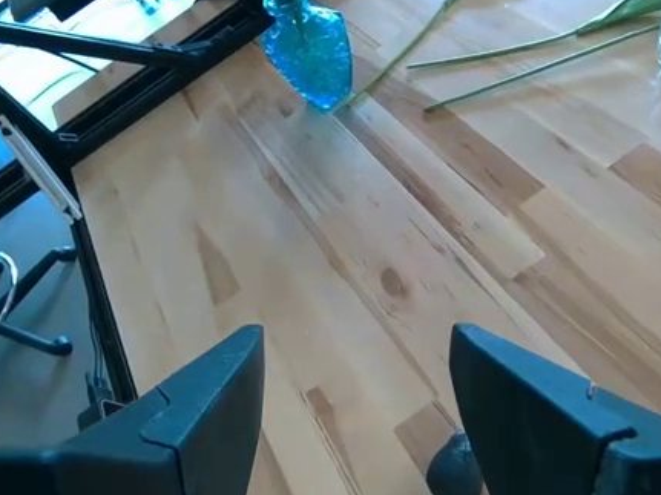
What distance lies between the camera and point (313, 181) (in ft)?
1.703

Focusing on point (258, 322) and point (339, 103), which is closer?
point (258, 322)

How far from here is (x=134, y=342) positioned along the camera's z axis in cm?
48.9

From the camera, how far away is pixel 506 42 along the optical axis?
530 millimetres

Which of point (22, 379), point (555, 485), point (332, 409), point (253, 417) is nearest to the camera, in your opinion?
point (555, 485)

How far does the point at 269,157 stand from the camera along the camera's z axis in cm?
56.2

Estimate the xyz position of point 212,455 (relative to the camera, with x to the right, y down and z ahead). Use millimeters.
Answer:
(-16, 29, 68)

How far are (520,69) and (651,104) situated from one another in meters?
0.123

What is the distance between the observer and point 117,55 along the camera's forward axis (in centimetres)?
62.2

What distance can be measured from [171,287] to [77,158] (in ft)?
0.998

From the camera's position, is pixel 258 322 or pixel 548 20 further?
pixel 548 20

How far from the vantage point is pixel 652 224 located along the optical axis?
38.1cm

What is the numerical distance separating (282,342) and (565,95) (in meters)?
0.346

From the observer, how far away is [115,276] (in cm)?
54.6

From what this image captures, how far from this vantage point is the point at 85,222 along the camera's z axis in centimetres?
61.5

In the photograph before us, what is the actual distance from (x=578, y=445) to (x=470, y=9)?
60.5cm

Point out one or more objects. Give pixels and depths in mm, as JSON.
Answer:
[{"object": "dark purple tulip", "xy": [453, 471], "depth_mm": 315}]

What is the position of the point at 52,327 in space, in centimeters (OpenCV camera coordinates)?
(-100.4, 28.9, 175.5)
